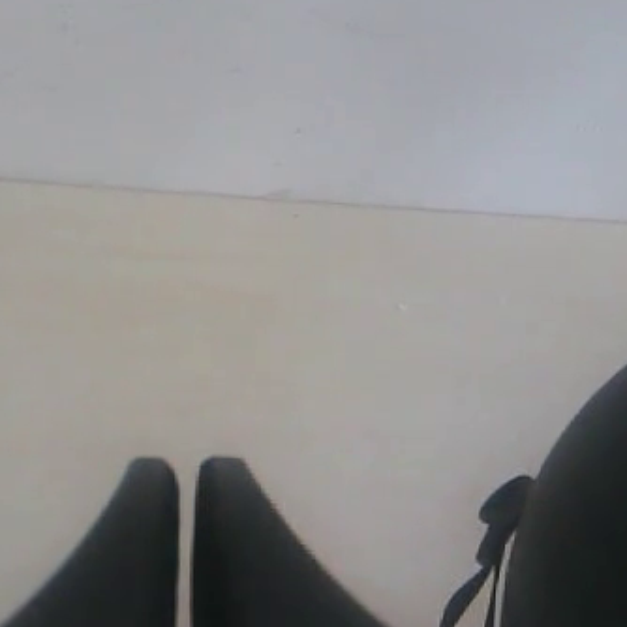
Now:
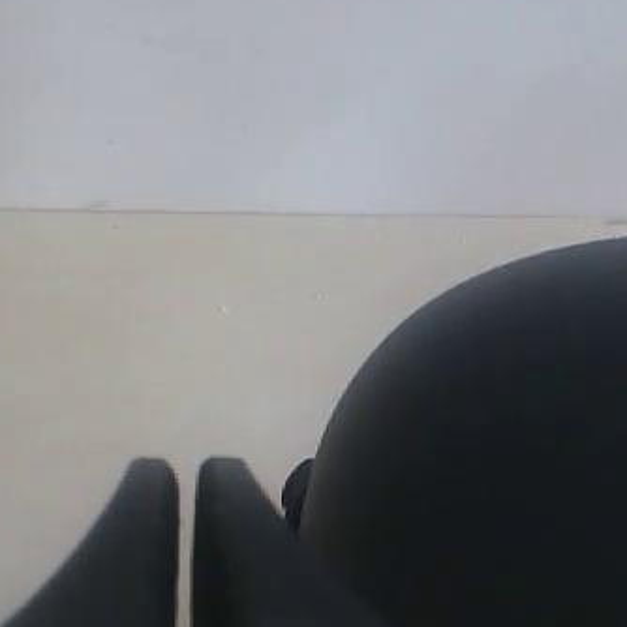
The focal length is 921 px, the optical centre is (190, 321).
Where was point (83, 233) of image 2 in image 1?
[263, 225]
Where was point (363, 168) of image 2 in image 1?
[559, 172]
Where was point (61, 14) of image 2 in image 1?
[266, 5]
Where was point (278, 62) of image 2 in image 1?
[482, 59]
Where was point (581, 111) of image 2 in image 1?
out of view
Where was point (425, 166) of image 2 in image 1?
out of view
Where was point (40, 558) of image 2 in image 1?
hidden
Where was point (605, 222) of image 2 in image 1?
out of view
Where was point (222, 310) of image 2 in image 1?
[399, 312]
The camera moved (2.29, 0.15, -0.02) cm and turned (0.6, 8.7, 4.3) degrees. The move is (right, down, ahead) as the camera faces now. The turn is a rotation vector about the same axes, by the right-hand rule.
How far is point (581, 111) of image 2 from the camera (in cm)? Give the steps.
In image 1: out of view, so can't triangulate
Estimated depth ≈ 78.7 cm
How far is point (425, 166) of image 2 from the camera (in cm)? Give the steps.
In image 1: out of view, so can't triangulate
Estimated depth ≈ 78.0 cm
